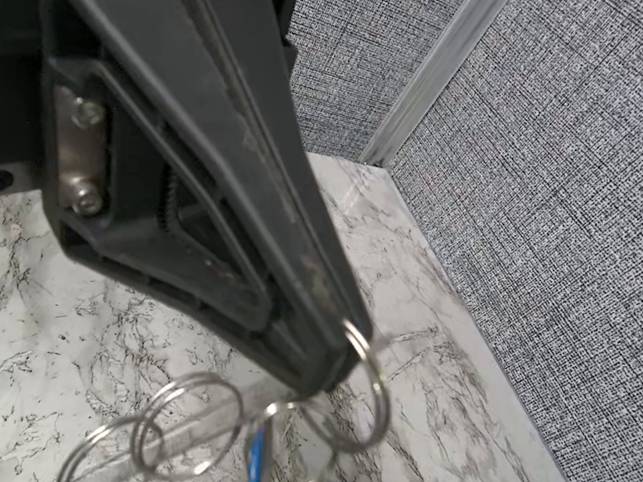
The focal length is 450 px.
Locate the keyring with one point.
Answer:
[149, 443]

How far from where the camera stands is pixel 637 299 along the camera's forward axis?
0.59m

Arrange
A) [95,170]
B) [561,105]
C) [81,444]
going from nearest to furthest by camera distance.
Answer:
1. [95,170]
2. [81,444]
3. [561,105]

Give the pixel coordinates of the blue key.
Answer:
(256, 460)

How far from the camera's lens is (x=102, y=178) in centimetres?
9.9

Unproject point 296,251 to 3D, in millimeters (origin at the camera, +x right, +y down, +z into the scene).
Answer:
(-5, 2, 70)

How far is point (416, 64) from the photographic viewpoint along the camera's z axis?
0.83 metres

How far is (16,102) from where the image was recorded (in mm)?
91

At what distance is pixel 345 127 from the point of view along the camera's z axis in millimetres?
877

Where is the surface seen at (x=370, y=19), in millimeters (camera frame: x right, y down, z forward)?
(70, -325, 737)

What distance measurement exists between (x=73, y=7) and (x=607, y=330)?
2.233 feet

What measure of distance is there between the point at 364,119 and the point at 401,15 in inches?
7.13

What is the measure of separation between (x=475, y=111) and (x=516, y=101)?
6.9 cm

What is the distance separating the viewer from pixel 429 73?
0.84 m

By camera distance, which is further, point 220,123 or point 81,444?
point 81,444

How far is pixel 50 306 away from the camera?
1.225 feet

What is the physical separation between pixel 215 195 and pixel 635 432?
2.186 ft

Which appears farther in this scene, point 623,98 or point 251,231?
point 623,98

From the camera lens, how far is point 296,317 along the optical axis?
0.07 metres
